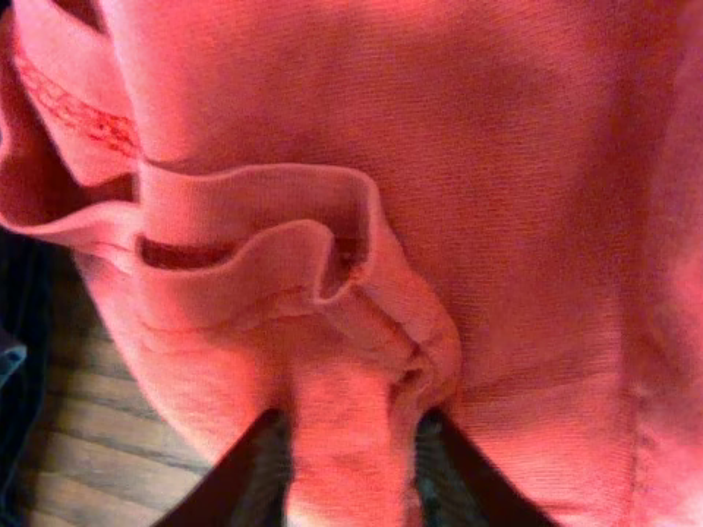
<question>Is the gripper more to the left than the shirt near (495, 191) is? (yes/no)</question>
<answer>yes</answer>
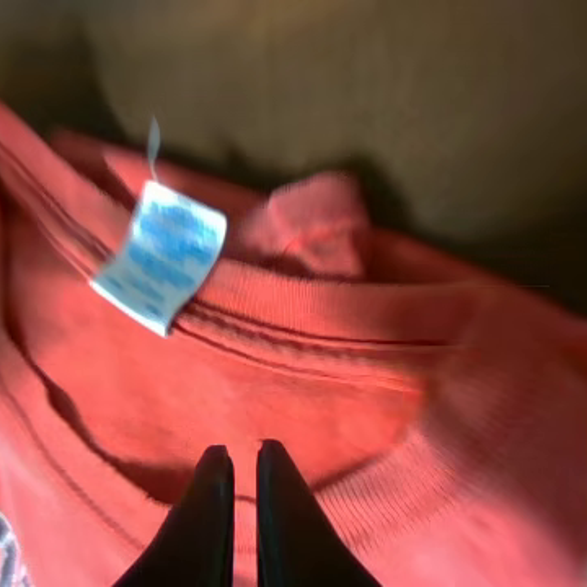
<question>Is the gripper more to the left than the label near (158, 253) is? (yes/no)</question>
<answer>no</answer>
